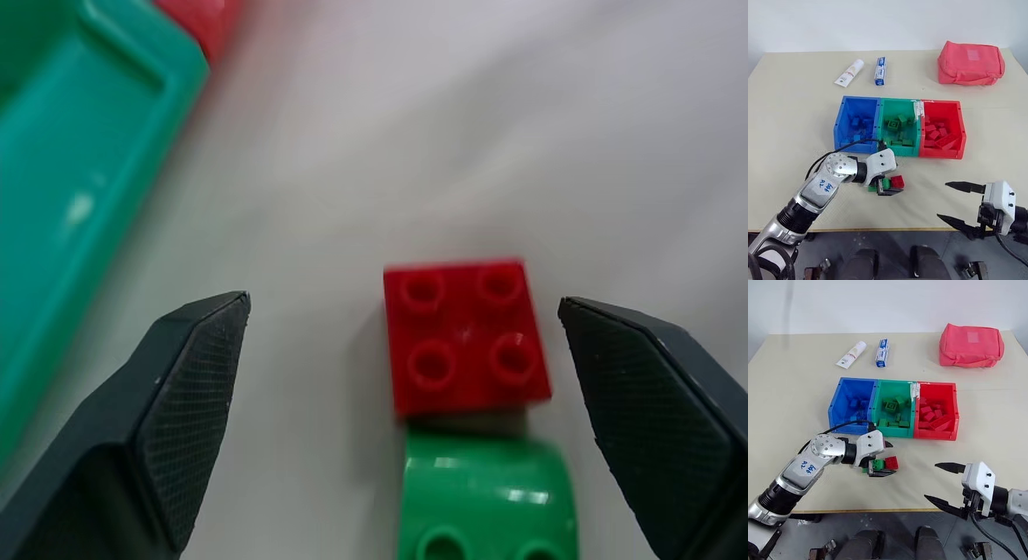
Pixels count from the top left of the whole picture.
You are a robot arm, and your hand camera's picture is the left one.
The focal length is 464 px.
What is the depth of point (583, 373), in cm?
9.4
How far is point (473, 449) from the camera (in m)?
0.095
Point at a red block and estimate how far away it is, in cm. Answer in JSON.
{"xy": [466, 334], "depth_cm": 10.2}
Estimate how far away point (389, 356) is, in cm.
11.2
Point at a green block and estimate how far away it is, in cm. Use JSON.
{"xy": [484, 513], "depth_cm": 8.6}
